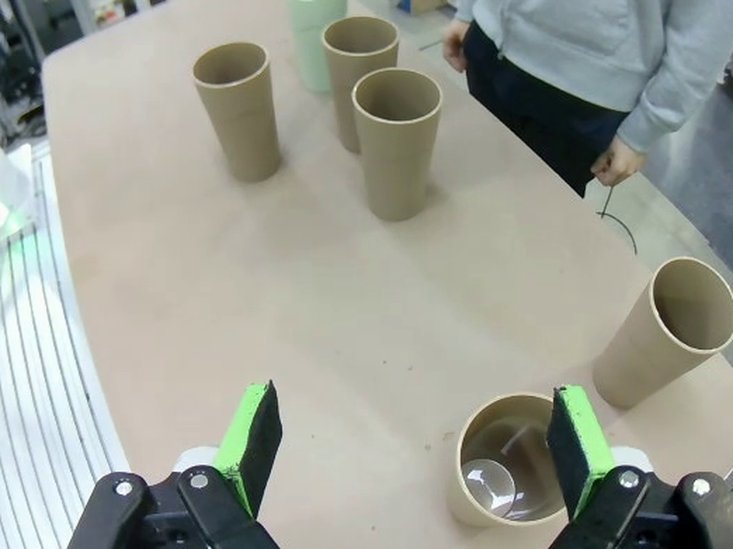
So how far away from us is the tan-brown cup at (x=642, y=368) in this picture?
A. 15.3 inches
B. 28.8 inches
A.
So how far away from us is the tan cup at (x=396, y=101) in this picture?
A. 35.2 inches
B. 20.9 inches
B.
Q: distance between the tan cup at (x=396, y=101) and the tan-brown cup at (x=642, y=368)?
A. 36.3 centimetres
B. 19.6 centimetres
A.
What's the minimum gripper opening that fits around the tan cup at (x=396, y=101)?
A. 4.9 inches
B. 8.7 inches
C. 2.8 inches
C.
